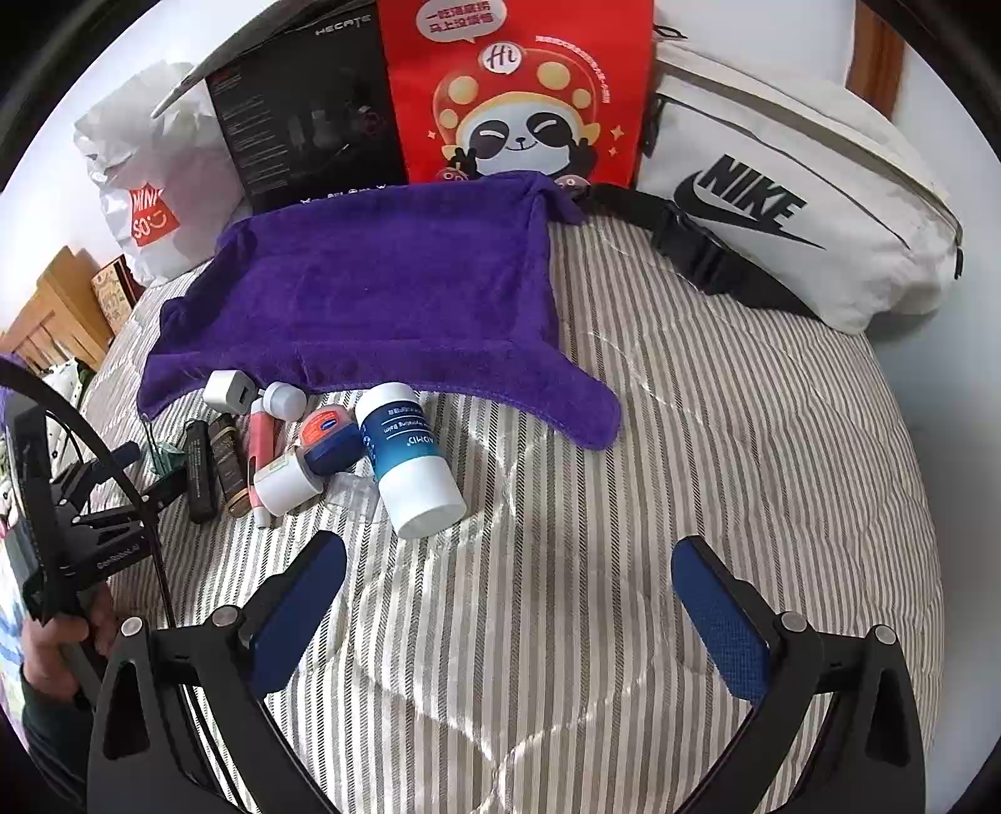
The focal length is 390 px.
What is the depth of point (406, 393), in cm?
19.4
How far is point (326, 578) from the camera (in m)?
0.091
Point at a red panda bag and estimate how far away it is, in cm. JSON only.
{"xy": [518, 94], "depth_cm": 24.1}
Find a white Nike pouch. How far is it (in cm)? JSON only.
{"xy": [782, 207], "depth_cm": 21.4}
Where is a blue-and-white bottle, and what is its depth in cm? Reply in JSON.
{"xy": [408, 458], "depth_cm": 17.1}
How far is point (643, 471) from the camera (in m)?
0.198
